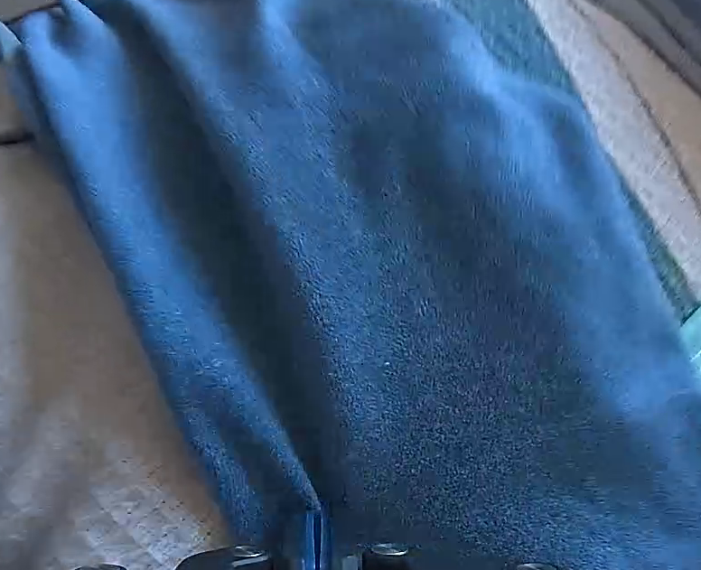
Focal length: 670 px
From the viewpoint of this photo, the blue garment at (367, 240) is 16.7 cm away.
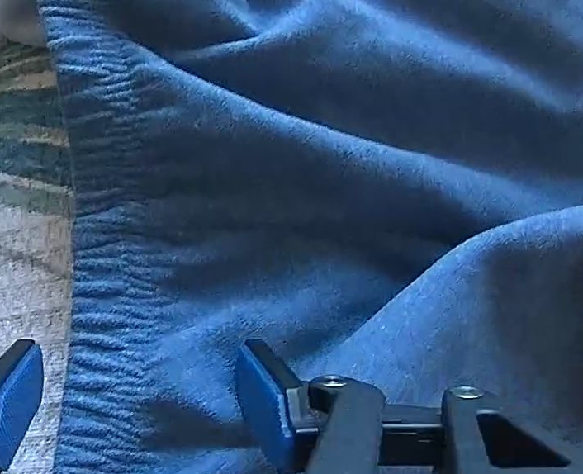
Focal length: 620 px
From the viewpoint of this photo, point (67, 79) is 17.0 cm away.
